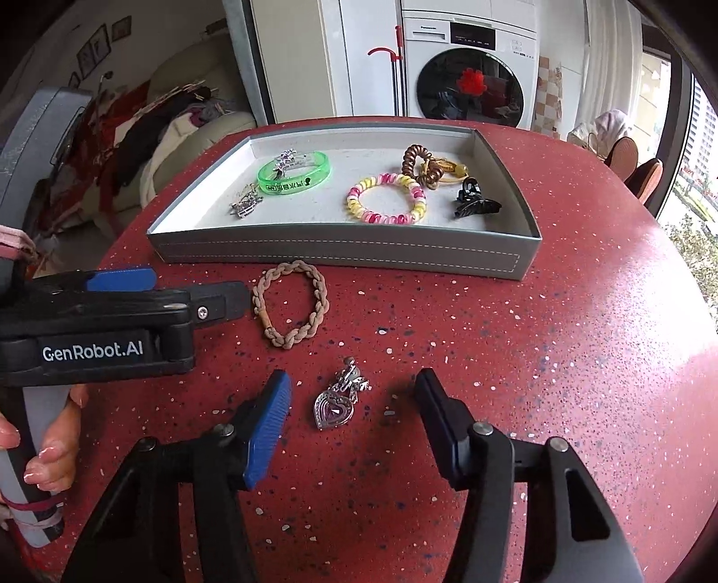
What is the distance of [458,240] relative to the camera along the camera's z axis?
140mm

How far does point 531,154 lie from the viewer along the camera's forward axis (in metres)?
0.286

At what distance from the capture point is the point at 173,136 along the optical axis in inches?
30.18

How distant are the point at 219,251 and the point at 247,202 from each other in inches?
2.84

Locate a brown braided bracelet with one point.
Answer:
(292, 302)

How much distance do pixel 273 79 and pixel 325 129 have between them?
0.859 m

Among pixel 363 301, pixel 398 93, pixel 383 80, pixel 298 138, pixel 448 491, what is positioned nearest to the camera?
pixel 448 491

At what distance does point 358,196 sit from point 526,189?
0.179 m

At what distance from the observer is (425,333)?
0.142 meters

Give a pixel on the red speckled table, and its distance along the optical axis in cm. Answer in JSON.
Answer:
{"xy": [560, 340], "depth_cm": 12.8}

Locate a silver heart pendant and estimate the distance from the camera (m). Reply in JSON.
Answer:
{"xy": [335, 402], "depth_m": 0.121}

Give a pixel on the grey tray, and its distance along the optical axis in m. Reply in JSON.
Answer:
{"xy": [340, 256], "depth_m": 0.168}

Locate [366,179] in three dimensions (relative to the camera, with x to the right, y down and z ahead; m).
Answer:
(0.013, -0.111, 0.222)

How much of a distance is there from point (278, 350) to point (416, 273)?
9.5 centimetres

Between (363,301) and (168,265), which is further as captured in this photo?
(168,265)

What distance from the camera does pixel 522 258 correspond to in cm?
14.0

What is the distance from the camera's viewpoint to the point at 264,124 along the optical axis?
36.89 inches

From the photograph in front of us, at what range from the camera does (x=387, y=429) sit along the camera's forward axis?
115 millimetres

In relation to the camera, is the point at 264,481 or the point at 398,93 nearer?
the point at 264,481

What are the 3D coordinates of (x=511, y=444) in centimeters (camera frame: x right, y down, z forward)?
(4.6, 4.0, 6.2)

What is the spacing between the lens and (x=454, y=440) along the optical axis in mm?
69
